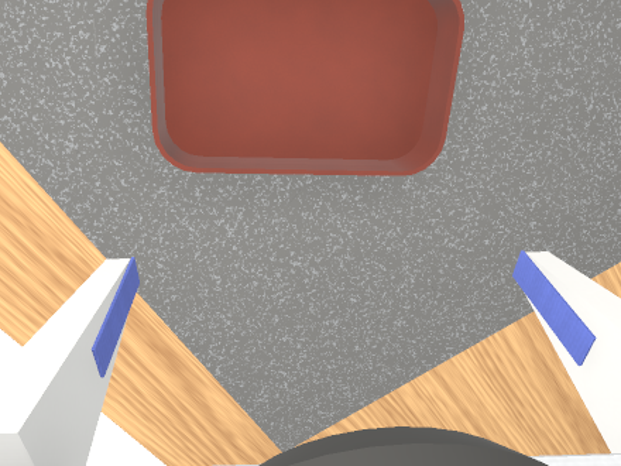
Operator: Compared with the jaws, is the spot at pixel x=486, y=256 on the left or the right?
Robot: right
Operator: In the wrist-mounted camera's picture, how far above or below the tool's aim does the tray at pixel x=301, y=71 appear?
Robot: 18 mm up
